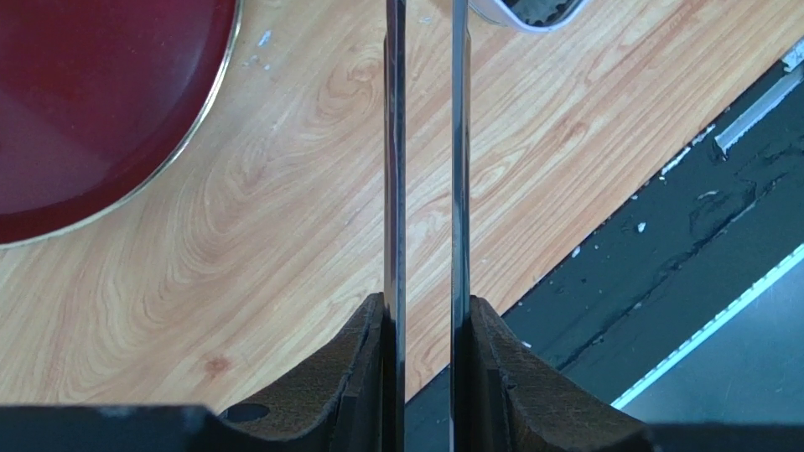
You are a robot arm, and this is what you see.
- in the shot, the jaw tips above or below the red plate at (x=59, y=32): below
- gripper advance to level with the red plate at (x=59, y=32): 14.9 cm
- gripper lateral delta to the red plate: left 17.1 cm
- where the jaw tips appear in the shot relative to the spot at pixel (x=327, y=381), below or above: above
